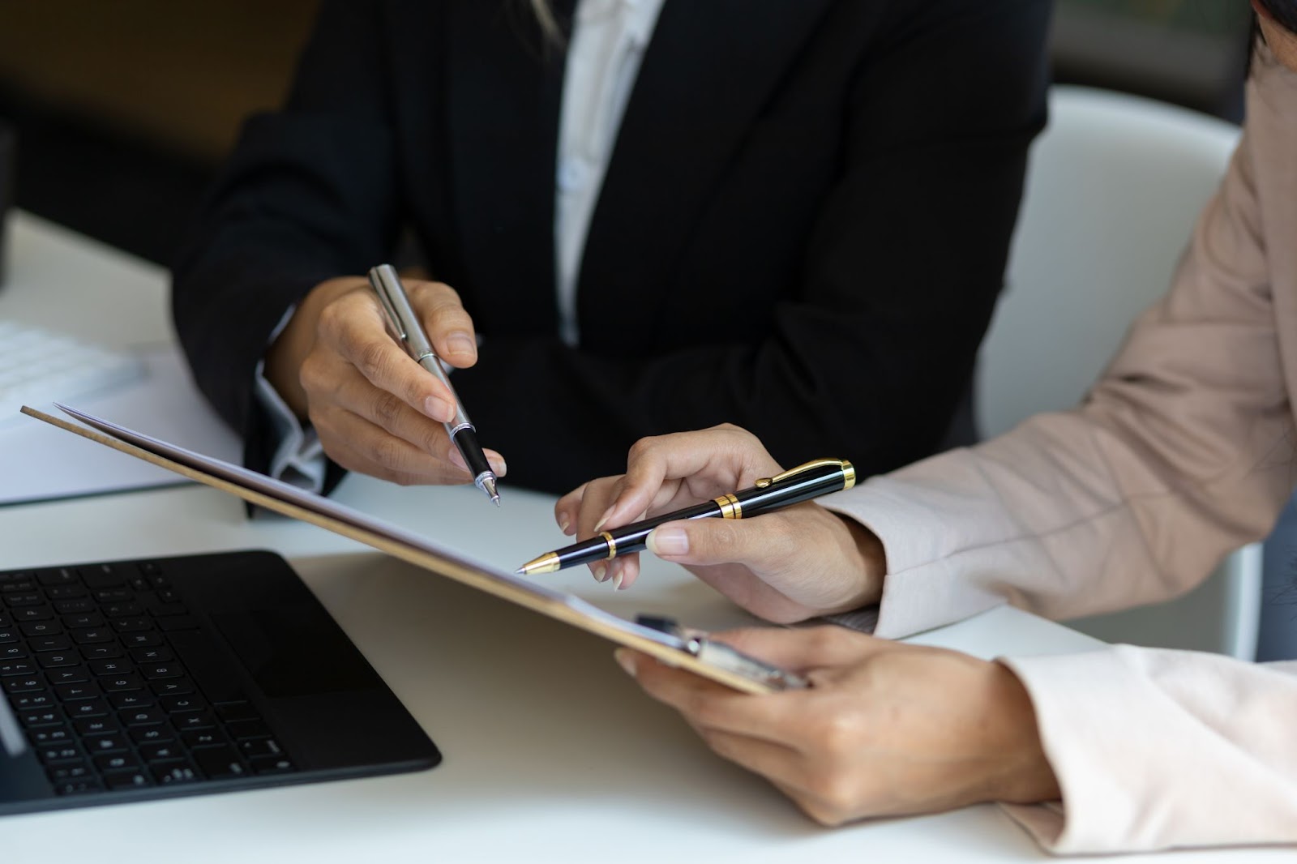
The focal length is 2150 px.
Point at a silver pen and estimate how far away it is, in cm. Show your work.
Position in the image: (432, 363)
Edge pixels: (378, 267), (497, 506)
Apparent size = √((497 − 378)² + (506 − 267)²) = 267 px
Physical size ≈ 11.1 cm
Depth = focal length × physical size ÷ apparent size = 2150 × 11.1 ÷ 267 = 89.4 cm
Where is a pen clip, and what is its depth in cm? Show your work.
Position in the image: (812, 468)
Edge pixels: (752, 484), (855, 468)
Apparent size = √((855 − 752)² + (484 − 468)²) = 104 px
Physical size ≈ 4.1 cm
Depth = focal length × physical size ÷ apparent size = 2150 × 4.1 ÷ 104 = 84.8 cm
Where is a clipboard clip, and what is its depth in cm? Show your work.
Position in the image: (724, 656)
Edge pixels: (635, 615), (807, 686)
Apparent size = √((807 − 635)² + (686 − 615)²) = 186 px
Physical size ≈ 6.3 cm
Depth = focal length × physical size ÷ apparent size = 2150 × 6.3 ÷ 186 = 72.8 cm
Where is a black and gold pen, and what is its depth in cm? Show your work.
Position in the image: (719, 506)
Edge pixels: (516, 571), (853, 468)
Apparent size = √((853 − 516)² + (571 − 468)²) = 352 px
Physical size ≈ 13.8 cm
Depth = focal length × physical size ÷ apparent size = 2150 × 13.8 ÷ 352 = 84.3 cm
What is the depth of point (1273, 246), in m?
0.992
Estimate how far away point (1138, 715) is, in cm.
76.4
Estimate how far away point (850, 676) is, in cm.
76.4
